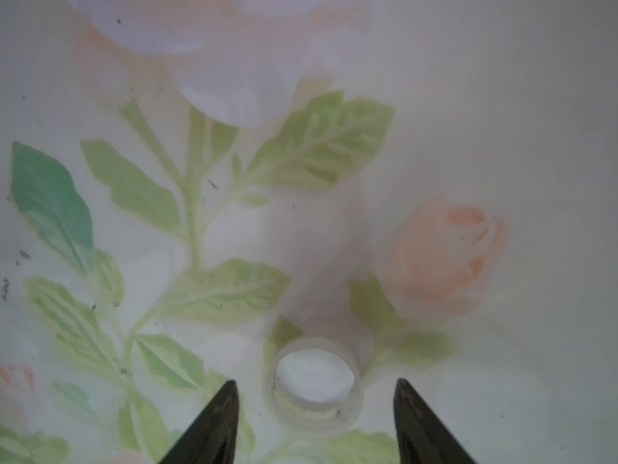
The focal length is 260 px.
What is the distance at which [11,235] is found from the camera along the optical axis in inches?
4.65

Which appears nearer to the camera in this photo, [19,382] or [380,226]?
[380,226]

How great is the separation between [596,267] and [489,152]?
0.194 ft

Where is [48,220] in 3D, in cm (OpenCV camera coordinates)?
(-11.2, -0.5, 11.5)

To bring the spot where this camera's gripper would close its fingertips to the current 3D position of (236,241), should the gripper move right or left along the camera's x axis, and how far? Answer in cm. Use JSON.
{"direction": "left", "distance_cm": 3.3}

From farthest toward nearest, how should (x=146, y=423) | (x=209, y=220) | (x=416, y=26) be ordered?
(x=146, y=423)
(x=209, y=220)
(x=416, y=26)

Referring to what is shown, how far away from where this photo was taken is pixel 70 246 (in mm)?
116

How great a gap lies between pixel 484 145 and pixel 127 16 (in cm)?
13.3

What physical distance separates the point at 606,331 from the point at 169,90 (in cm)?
19.0

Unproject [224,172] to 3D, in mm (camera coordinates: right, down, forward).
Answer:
(-33, -21, 103)

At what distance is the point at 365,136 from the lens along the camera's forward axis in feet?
0.311

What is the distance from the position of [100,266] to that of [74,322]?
33 millimetres

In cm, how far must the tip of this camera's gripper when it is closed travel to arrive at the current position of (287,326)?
2.8

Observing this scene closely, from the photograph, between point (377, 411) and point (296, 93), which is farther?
point (377, 411)

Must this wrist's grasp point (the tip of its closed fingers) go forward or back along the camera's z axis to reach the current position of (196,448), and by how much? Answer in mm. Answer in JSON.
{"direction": "back", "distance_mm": 30}

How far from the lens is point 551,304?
99mm

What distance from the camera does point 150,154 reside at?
0.343ft

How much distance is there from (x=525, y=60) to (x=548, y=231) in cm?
5.6

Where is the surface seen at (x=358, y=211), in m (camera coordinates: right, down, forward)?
(0.019, -0.007, 0.100)

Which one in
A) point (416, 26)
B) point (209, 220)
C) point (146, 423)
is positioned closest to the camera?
point (416, 26)

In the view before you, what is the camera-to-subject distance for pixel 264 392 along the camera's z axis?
0.394 feet

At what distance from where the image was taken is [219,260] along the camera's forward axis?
11.0cm

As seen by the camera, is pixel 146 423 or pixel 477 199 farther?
pixel 146 423

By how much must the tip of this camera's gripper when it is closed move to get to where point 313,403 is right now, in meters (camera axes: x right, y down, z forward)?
(-0.001, 0.020, 0.025)

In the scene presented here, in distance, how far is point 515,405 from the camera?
108 millimetres

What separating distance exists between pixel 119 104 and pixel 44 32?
0.034m

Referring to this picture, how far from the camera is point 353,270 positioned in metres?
0.104
